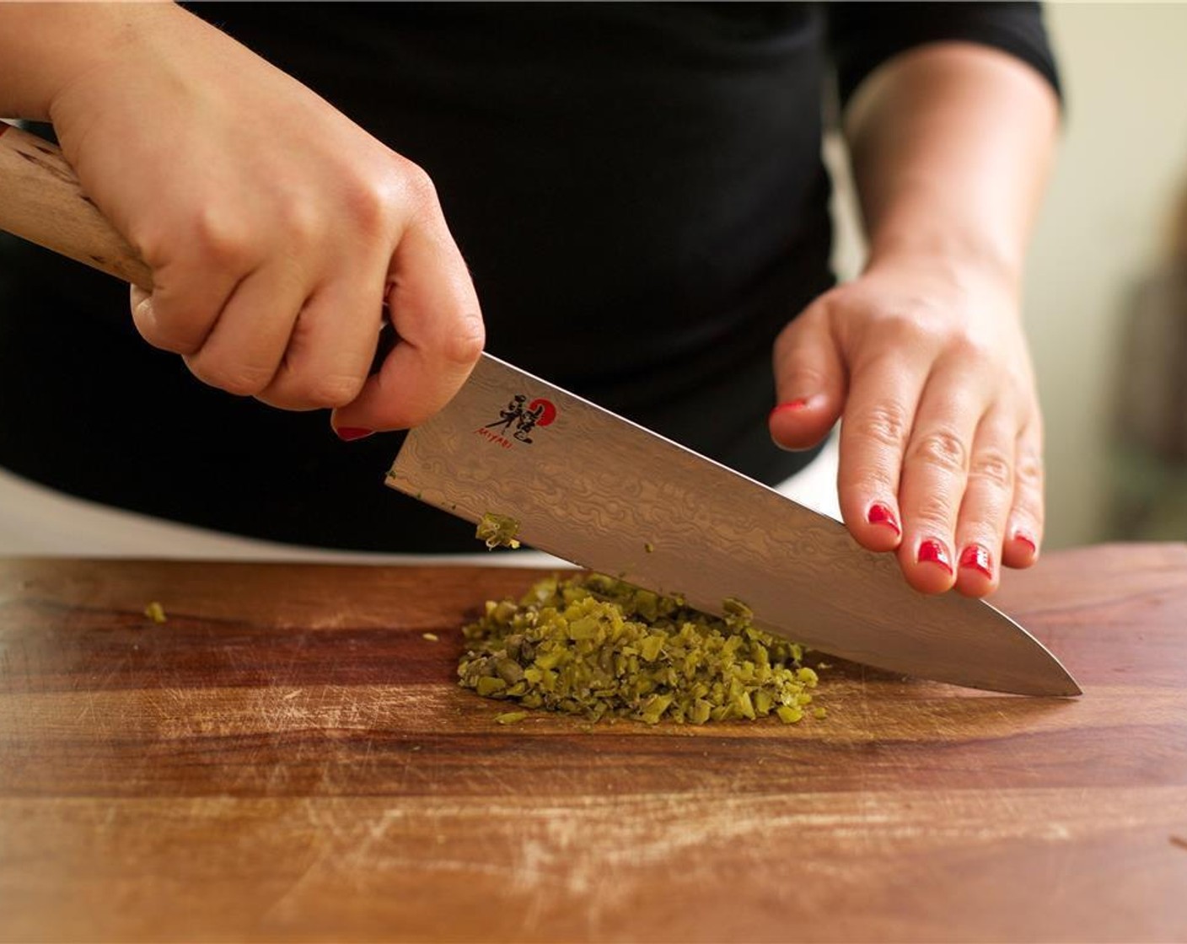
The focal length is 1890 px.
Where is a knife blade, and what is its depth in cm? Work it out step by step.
Location: (700, 534)
Endpoints: (428, 421), (1079, 691)
Span in pixels = sqrt((1079 - 428)^2 + (691 - 421)^2) = 705 px
Real span: about 19.5 cm
Depth = focal length * real span / span in pixels = 1890 * 19.5 / 705 = 52.3 cm
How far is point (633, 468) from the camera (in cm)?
51.7
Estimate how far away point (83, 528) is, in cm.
60.2
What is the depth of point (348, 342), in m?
0.465
